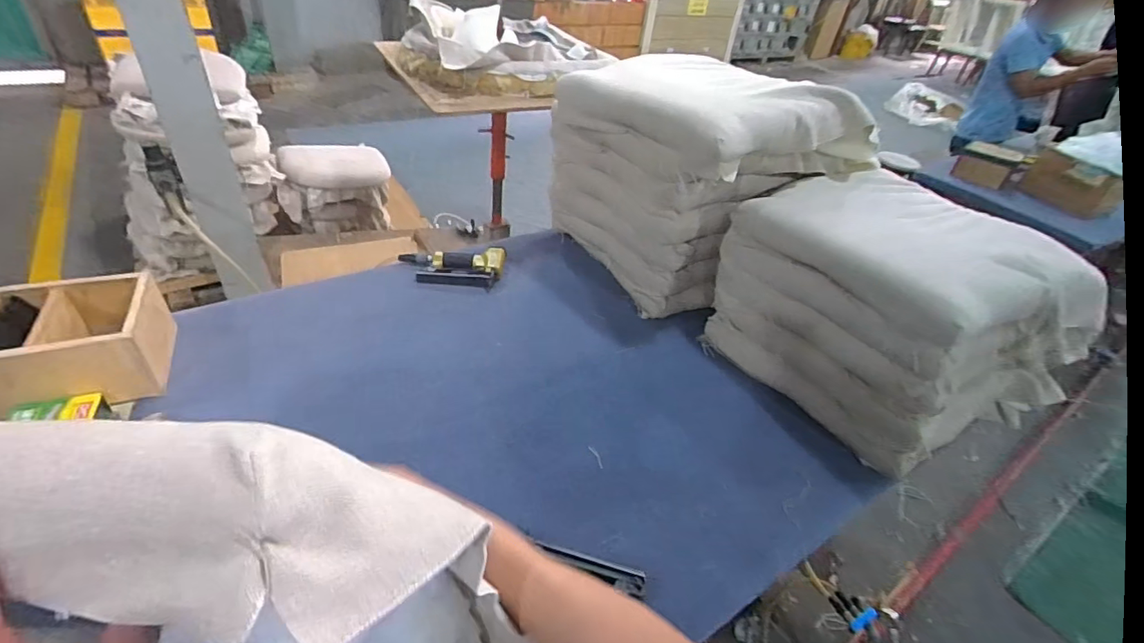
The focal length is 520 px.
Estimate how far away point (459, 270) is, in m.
1.235
